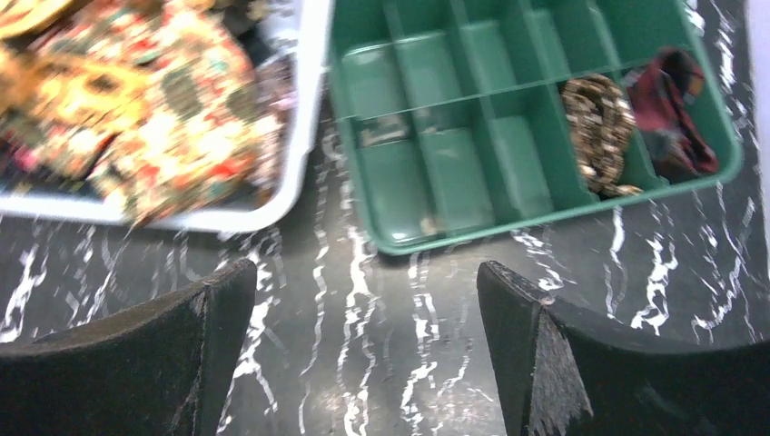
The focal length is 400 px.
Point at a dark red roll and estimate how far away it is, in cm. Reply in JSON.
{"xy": [672, 109], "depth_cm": 31.9}
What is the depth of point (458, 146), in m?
0.393
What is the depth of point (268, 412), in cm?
35.3
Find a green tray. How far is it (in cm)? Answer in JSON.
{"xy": [545, 218], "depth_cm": 29.8}
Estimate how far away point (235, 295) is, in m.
0.127
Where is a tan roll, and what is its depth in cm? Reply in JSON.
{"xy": [599, 132], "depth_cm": 34.0}
